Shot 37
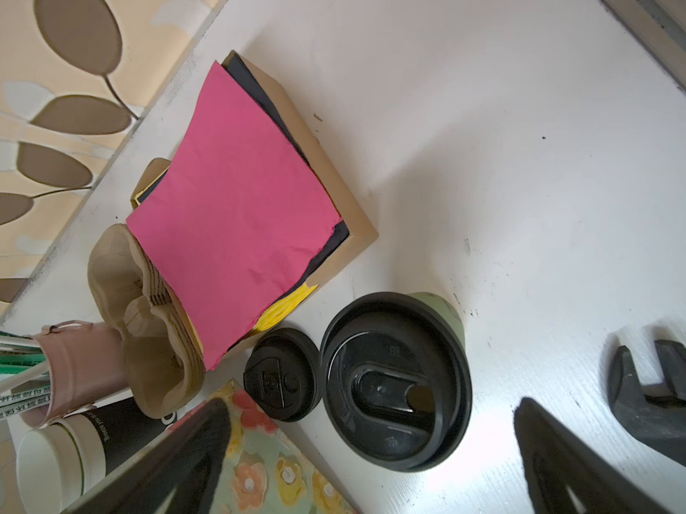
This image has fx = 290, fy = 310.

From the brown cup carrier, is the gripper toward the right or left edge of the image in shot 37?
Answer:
Right.
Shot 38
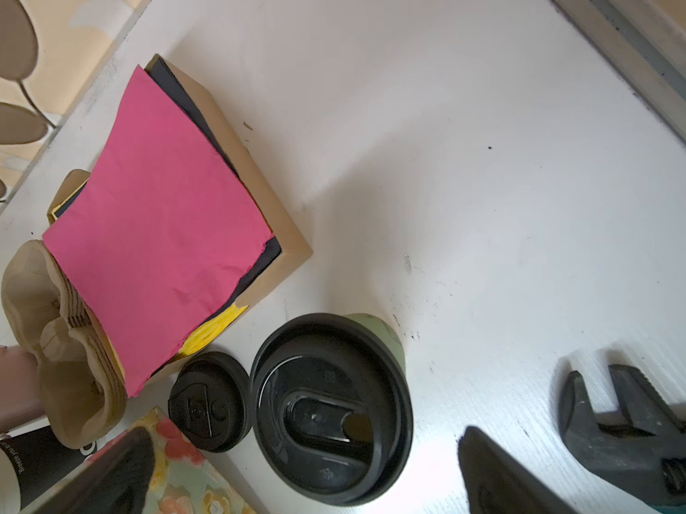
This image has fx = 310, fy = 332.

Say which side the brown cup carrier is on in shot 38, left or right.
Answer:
Left.
